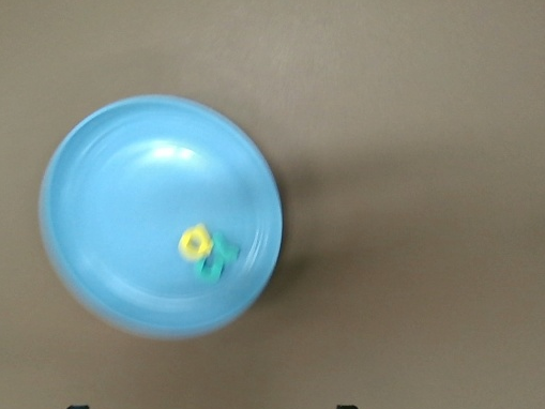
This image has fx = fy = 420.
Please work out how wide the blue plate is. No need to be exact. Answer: around 20 cm
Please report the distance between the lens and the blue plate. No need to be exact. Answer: around 34 cm
